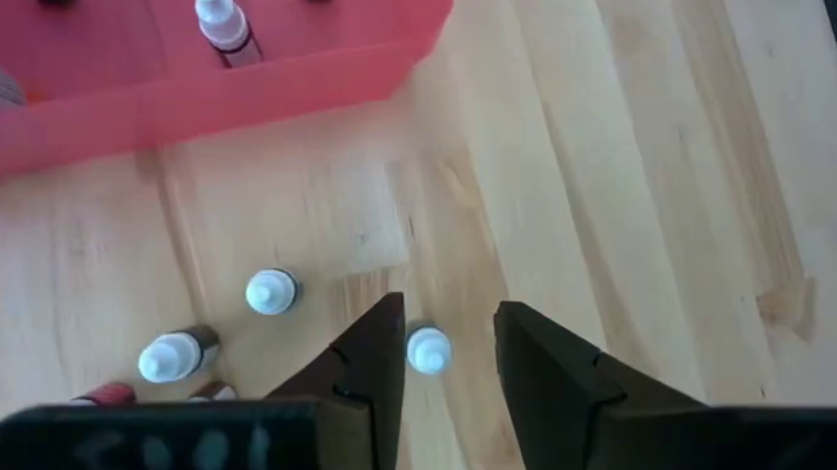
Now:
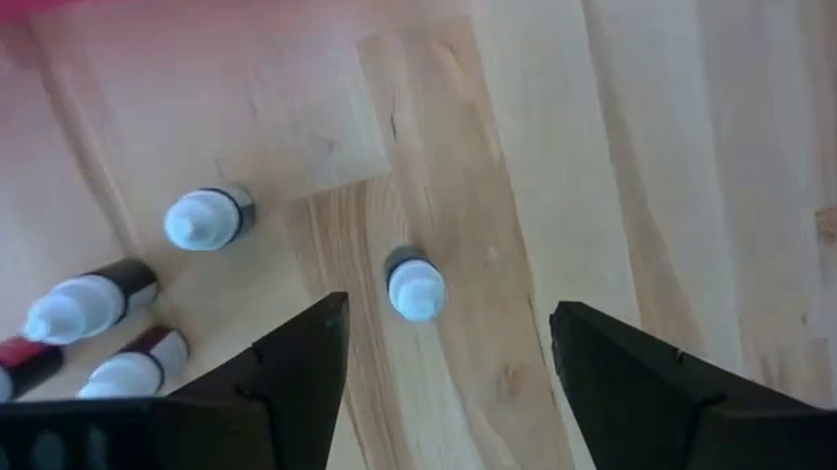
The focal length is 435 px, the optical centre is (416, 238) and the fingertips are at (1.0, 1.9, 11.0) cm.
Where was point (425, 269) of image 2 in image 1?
[435, 334]
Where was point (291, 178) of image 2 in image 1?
[331, 264]
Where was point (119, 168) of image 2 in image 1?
[203, 253]
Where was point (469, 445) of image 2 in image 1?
out of view
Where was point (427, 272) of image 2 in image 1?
[437, 337]
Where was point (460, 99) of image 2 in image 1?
[461, 206]
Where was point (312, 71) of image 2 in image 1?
[352, 185]
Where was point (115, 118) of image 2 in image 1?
[207, 218]
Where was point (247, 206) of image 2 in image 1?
[299, 283]
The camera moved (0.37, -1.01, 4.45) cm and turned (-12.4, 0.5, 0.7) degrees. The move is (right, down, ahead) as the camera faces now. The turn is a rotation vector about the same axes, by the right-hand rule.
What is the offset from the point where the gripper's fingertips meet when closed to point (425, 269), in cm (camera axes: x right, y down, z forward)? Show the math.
In image 1: (435, 334)
Lens distortion: small
With the camera's turn undone = (435, 334) rotated by (12.4, -0.5, -0.7) degrees = (431, 238)
Disparity in y = 238 - 269 = -31 px
Pixels from centre = 238 - 238 = 0 px
Depth = (focal length * move down - pixels from centre * move ahead) / disparity = (435 * (-1.01) - 0 * 4.45) / (-31) = (-439.35 - 0) / (-31) = -439.35 / (-31) = 14.2 cm
Right of the camera = (x - centre x) * depth / focal length = (425 - 416) * 14.2 / 435 = 0.3 cm
Down from the camera = (y - centre y) * depth / focal length = (269 - 238) * 14.2 / 435 = 1.0 cm
From the fingertips = (right, down, depth) - fingertips = (0.3, 1.0, 14.2) - (1.0, 1.9, 11.0) = (-0.7, -0.9, 3.2) cm
If I closed now, would that point be between the fingertips? no
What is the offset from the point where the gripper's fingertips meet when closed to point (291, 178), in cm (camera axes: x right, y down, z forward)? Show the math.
In image 1: (331, 264)
Lens distortion: small
With the camera's turn undone = (331, 264) rotated by (12.4, -0.5, -0.7) degrees = (326, 170)
Disparity in x = 326 - 291 = 35 px
Pixels from centre = 326 - 416 = -90 px
Depth = (focal length * move right - pixels from centre * move ahead) / disparity = (435 * 0.37 - (-90) * 4.45) / 35 = (160.95 - (-400.5)) / 35 = 561.45 / 35 = 16.0 cm
Right of the camera = (x - centre x) * depth / focal length = (291 - 416) * 16.0 / 435 = -4.6 cm
Down from the camera = (y - centre y) * depth / focal length = (178 - 238) * 16.0 / 435 = -2.2 cm
From the fingertips = (right, down, depth) - fingertips = (-4.6, -2.2, 16.0) - (1.0, 1.9, 11.0) = (-5.6, -4.1, 5.0) cm
If I closed now, would that point be between the fingertips? no
